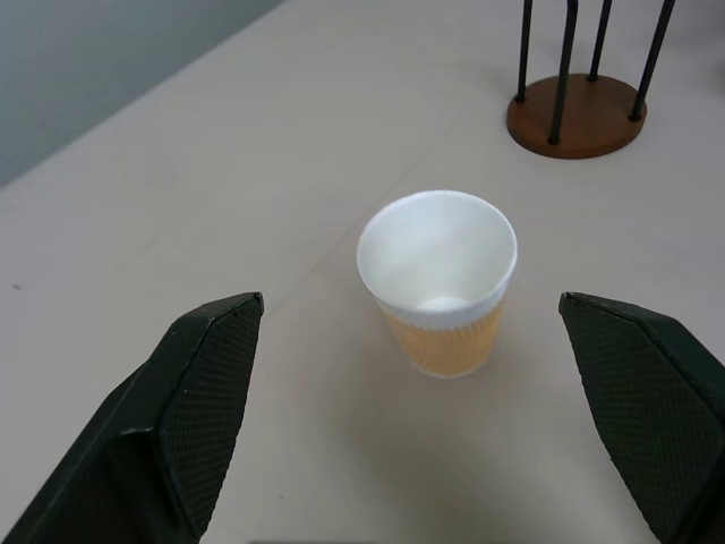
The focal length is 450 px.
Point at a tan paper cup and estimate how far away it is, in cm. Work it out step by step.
Position in the image: (436, 252)
Opposite edges: (409, 356), (454, 192)
Size in the image = sqrt((454 - 409)^2 + (356 - 192)^2) = 170 px
Actual size ≈ 9.0 cm
Depth = focal length * actual size / size in the image = 450 * 9.0 / 170 = 23.8 cm
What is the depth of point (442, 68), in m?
0.45
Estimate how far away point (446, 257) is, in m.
0.24
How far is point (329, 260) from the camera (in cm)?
32.9
